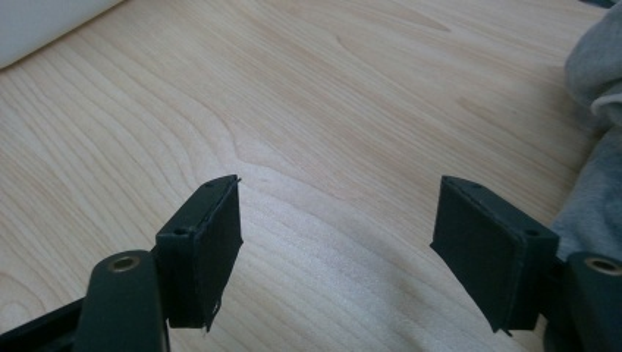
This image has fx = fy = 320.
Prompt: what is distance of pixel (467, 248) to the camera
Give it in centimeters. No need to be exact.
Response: about 8 cm

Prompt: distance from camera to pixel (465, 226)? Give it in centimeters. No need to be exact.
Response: about 8 cm

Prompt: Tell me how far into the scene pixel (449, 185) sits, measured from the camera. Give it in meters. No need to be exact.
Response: about 0.09 m

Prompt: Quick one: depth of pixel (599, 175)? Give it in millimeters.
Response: about 132 mm

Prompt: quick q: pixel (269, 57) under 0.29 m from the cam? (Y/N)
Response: Y

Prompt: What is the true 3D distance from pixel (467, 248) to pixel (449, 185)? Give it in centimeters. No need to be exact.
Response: about 2 cm

